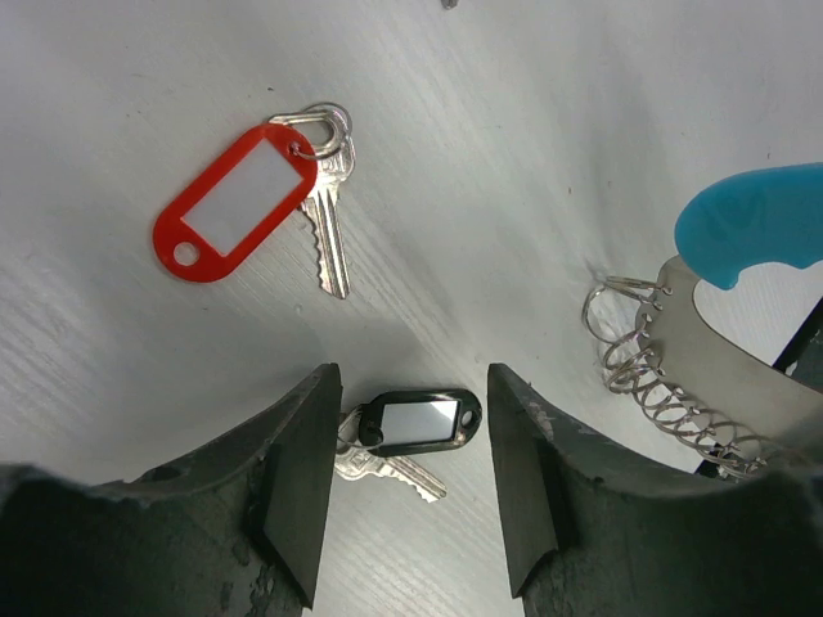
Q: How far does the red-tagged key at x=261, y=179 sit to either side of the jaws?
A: The left-right offset of the red-tagged key at x=261, y=179 with respect to the end effector is 3.8 centimeters to the left.
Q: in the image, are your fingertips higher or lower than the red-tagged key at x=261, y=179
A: In the image, the fingertips appear lower than the red-tagged key at x=261, y=179.
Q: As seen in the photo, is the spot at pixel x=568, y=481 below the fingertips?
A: Yes.
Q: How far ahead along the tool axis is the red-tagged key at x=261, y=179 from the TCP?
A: Counting only the direction the gripper points, the red-tagged key at x=261, y=179 is ahead of the jaw tips by 2.9 centimeters.
